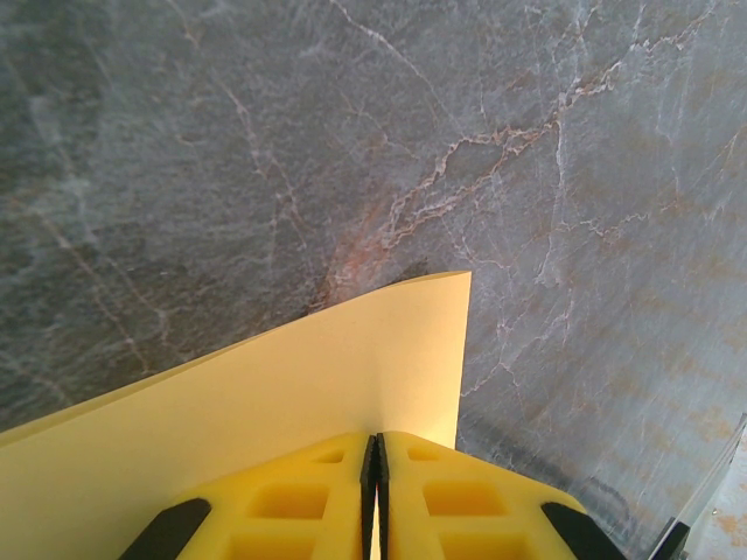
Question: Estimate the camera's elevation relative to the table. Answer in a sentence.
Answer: The camera is at 2.2 inches.

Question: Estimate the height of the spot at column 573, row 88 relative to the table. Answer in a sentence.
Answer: It's 0.0 inches up.

